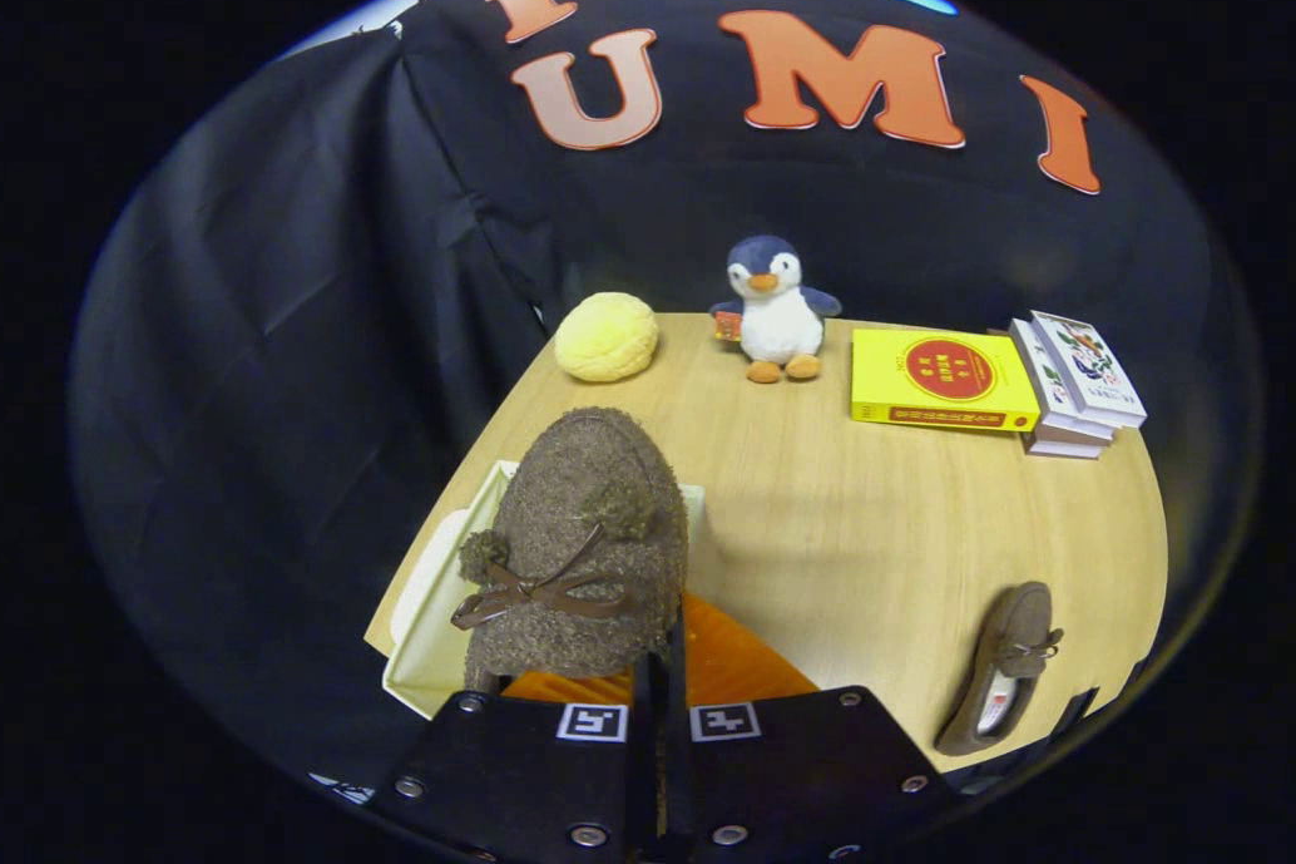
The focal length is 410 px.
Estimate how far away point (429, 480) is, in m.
0.936
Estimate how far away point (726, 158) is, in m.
0.559
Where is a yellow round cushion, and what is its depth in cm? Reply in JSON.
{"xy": [603, 347], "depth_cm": 58.6}
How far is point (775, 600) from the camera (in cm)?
36.3
